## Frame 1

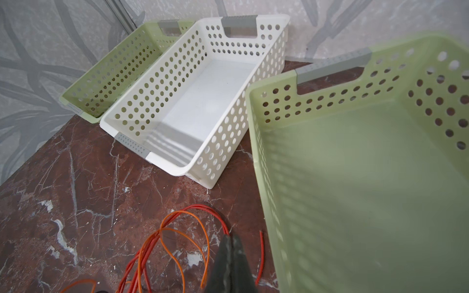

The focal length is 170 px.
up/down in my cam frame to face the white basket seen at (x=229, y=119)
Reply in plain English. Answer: Up in the wrist-cam view.
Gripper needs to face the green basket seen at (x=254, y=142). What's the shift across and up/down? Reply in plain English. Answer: It needs 2.9 cm to the right and 1.7 cm up.
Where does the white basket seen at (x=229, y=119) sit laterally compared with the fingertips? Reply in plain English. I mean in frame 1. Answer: Should be 0.3 cm to the right.
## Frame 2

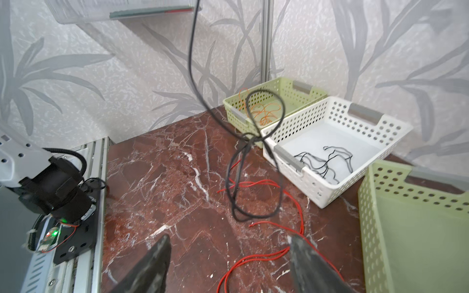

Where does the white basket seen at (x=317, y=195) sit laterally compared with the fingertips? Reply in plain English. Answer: 18.6 cm to the right, approximately.
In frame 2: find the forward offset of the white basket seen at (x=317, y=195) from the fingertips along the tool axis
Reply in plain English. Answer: Approx. 19.8 cm.
